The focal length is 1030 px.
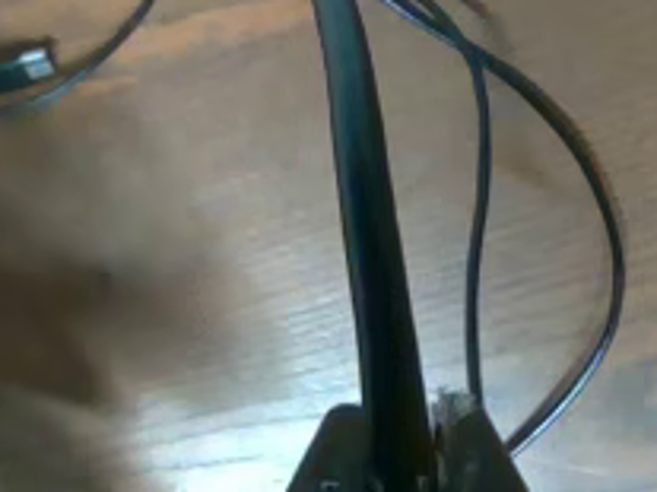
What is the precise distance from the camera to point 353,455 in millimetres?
90

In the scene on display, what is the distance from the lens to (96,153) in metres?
0.471

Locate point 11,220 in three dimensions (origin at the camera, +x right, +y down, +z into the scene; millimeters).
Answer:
(-144, -13, 479)

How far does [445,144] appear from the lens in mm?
449

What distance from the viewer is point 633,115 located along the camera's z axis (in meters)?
0.437

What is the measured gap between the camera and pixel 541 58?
17.30 inches

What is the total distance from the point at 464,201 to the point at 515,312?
5.3cm

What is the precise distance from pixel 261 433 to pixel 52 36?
0.202 meters

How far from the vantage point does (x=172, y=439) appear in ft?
1.573

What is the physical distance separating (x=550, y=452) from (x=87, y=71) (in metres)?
0.266

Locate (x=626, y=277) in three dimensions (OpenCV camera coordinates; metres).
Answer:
(0.130, 0.013, 0.444)

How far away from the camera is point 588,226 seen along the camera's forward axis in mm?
444

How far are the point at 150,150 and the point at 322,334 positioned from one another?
0.113 m

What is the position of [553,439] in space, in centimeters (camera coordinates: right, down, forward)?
(9.9, 8.3, 45.6)

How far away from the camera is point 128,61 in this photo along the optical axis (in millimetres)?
464

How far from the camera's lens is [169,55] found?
46.2 cm

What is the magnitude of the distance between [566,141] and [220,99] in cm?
15.4

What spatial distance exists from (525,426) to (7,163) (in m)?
0.260
